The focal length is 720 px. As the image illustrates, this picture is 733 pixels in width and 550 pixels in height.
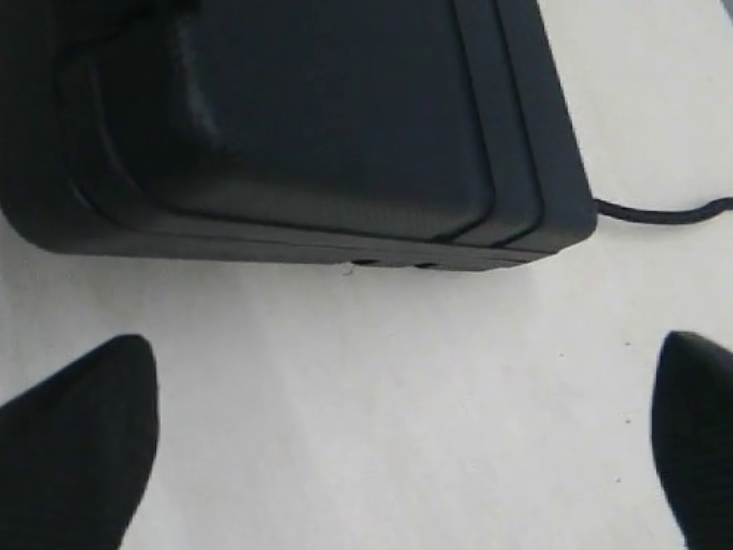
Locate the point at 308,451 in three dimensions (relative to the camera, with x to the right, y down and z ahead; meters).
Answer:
(-0.020, 0.063, 0.267)

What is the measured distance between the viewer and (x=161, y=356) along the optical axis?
4.26 inches

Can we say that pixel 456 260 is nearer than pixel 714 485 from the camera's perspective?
No

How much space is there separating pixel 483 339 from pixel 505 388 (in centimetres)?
2.2

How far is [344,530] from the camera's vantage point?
0.266 meters

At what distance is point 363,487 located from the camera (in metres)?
0.272

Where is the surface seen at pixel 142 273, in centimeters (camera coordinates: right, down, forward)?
(-7.8, -0.1, 25.6)

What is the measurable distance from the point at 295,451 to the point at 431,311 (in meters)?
0.079

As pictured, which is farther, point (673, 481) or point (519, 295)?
point (519, 295)

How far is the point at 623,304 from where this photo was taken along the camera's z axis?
1.146 feet

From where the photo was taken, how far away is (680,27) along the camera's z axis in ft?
1.401

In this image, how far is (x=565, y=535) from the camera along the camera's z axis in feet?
0.998

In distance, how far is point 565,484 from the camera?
0.310 metres

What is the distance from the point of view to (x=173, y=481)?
0.114m

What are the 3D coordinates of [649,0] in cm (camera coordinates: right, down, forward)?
(16.9, -16.3, 42.1)

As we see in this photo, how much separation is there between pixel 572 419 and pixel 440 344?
71mm

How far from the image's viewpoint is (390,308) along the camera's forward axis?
11.58 inches

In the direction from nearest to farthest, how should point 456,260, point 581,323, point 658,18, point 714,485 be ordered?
point 714,485 < point 456,260 < point 581,323 < point 658,18

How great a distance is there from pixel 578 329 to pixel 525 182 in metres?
0.110

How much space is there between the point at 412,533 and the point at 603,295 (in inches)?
5.73

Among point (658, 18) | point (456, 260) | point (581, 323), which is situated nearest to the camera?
point (456, 260)

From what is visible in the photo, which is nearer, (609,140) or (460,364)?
(460,364)
